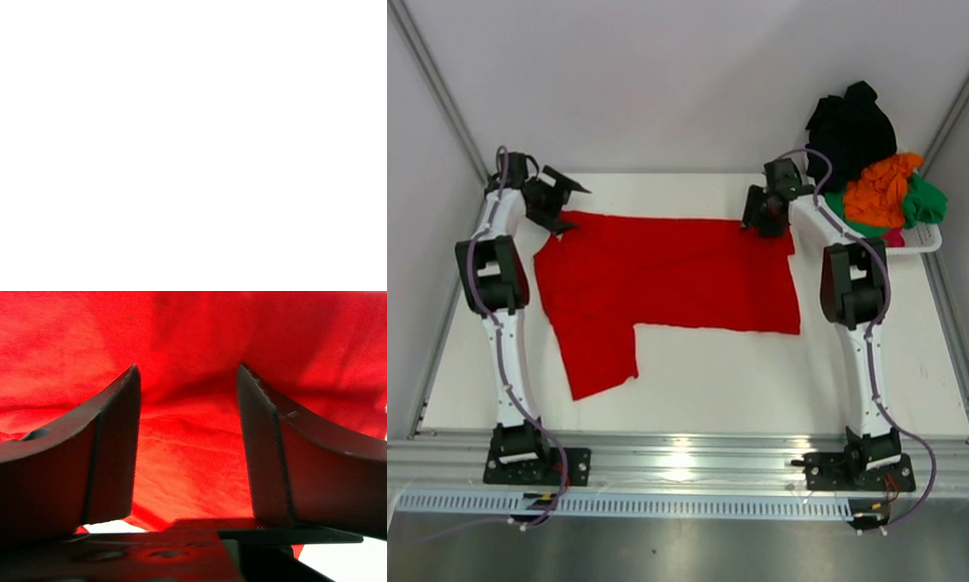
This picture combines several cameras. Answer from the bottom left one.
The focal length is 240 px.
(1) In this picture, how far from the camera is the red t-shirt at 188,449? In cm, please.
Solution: 16.2 cm
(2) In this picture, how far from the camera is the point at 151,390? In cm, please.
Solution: 15.0 cm
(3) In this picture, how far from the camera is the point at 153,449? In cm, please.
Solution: 16.9 cm
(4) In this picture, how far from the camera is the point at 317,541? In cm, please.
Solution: 7.4 cm
